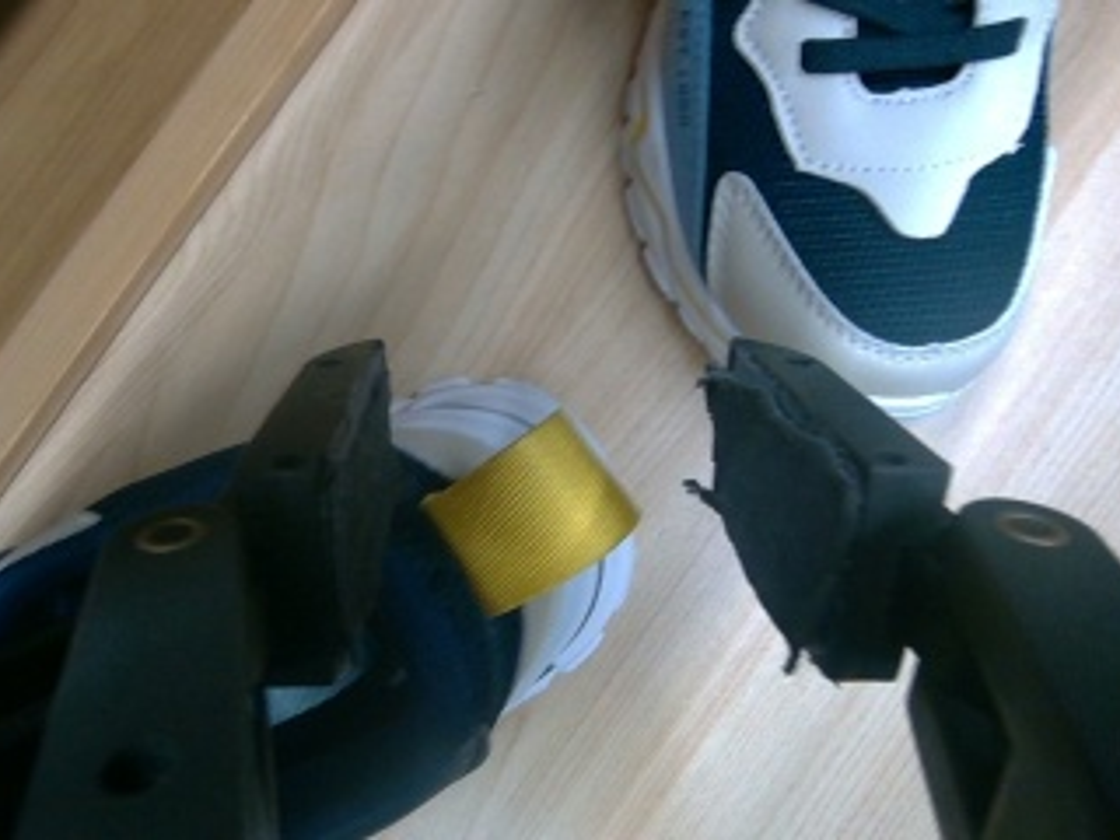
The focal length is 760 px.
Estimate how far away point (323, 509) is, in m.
0.078
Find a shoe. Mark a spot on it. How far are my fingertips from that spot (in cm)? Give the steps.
Where the fingertips would meet: pixel (541, 387), depth ≈ 10.8 cm
Shoe: pixel (838, 155), depth ≈ 15.1 cm
Ahead = object depth − fingertip depth = 15.1 − 10.8 = 4.3 cm
Right of the fingertips ≈ 6.1 cm
Down from the fingertips ≈ -4.8 cm
Straight-line distance = √(ahead² + right² + down²) = √(4.3² + 6.1² + (-4.8)²) = 8.9 cm
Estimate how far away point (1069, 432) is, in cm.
19.9
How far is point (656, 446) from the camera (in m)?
0.204
